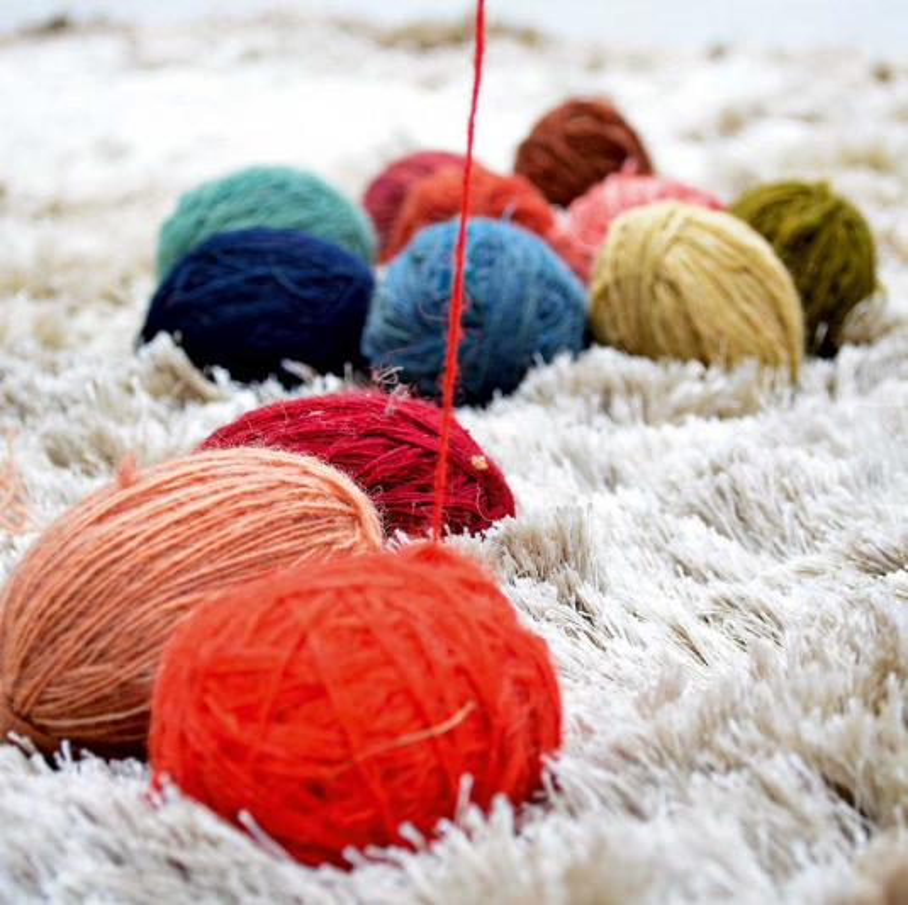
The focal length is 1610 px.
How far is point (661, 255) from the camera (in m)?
0.67
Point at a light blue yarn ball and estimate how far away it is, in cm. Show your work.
Pixel: (493, 311)
Edge pixels: (365, 328), (582, 289)
Size in pixels = √((582 - 365)² + (328 - 289)²) = 220 px
Physical size ≈ 8.8 cm
Depth = focal length · physical size / size in pixels = 1610 · 8.8 / 220 = 64.4 cm
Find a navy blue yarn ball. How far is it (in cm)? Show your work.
Pixel: (265, 304)
Edge pixels: (150, 306), (369, 301)
Size in pixels = √((369 - 150)² + (306 - 301)²) = 219 px
Physical size ≈ 9.0 cm
Depth = focal length · physical size / size in pixels = 1610 · 9.0 / 219 = 66.2 cm
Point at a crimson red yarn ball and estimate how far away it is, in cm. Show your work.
Pixel: (353, 700)
Edge pixels: (153, 724), (554, 676)
Size in pixels = √((554 - 153)² + (724 - 676)²) = 404 px
Physical size ≈ 9.6 cm
Depth = focal length · physical size / size in pixels = 1610 · 9.6 / 404 = 38.3 cm
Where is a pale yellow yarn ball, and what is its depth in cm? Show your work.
Pixel: (695, 289)
Edge pixels: (596, 258), (801, 323)
Size in pixels = √((801 - 596)² + (323 - 258)²) = 215 px
Physical size ≈ 8.9 cm
Depth = focal length · physical size / size in pixels = 1610 · 8.9 / 215 = 66.6 cm
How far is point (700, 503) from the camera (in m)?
0.53
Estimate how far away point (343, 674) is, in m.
0.38
